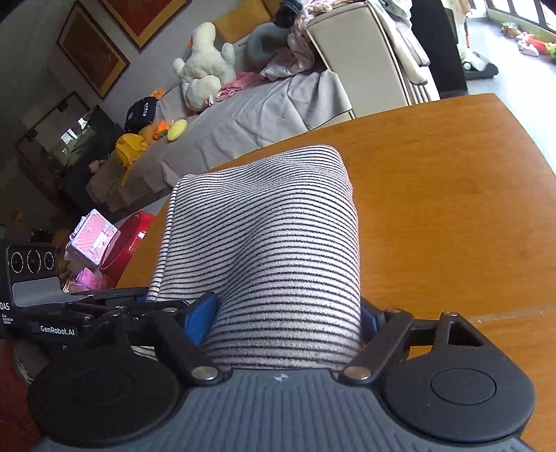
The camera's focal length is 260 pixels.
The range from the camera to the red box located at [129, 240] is 23.4 in.
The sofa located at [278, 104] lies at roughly 35.9 in from the camera.
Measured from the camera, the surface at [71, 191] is 73.2 in away.
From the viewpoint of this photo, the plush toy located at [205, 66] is 50.7 in away.
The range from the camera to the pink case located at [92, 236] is 34.4 in.
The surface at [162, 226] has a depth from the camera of 16.5 in.
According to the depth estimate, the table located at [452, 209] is 6.3 in from the camera.
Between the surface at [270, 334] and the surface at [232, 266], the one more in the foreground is the surface at [270, 334].
